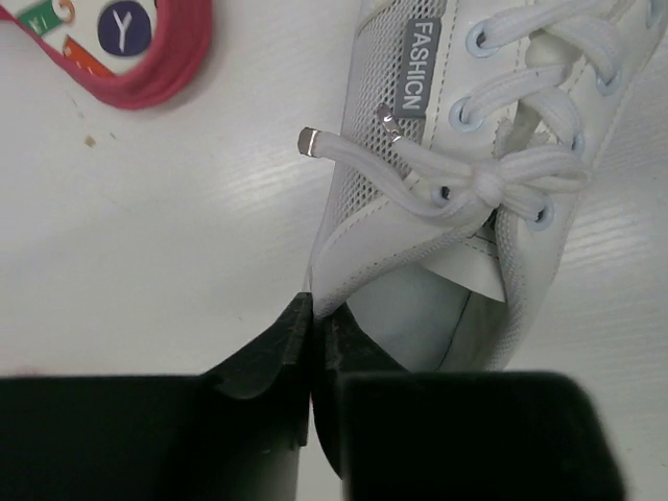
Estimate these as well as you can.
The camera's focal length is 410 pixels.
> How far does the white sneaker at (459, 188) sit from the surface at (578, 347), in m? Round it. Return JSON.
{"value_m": 0.15}
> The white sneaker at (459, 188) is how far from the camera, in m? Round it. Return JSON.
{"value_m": 0.11}
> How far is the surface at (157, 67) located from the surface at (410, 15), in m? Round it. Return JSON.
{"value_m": 0.13}
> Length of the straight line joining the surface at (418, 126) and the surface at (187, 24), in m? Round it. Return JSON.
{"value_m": 0.13}
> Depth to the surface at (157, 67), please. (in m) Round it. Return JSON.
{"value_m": 0.19}
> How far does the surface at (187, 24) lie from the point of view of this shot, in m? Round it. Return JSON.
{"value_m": 0.18}
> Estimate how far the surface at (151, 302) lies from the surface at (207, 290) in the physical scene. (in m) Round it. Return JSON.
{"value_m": 0.04}
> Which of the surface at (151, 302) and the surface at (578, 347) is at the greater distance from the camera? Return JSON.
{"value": "surface at (151, 302)"}
